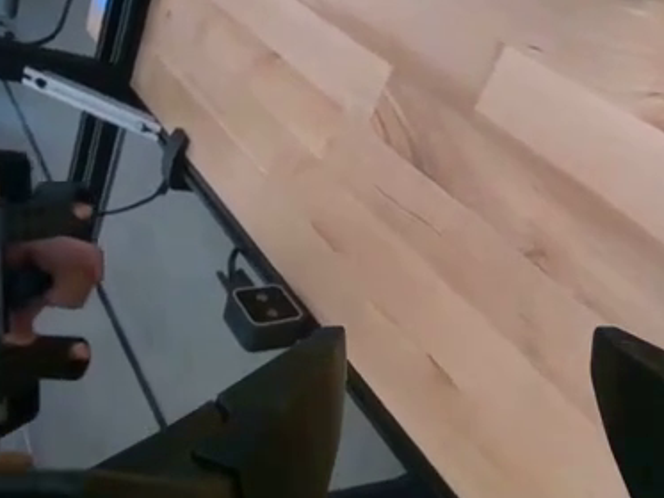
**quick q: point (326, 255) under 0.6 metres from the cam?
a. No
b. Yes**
b

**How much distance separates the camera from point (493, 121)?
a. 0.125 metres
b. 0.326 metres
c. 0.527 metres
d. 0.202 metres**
b

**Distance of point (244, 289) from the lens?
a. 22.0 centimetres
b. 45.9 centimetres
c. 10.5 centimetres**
b

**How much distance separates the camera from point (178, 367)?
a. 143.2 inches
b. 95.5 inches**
b

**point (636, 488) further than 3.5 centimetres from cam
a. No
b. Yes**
b

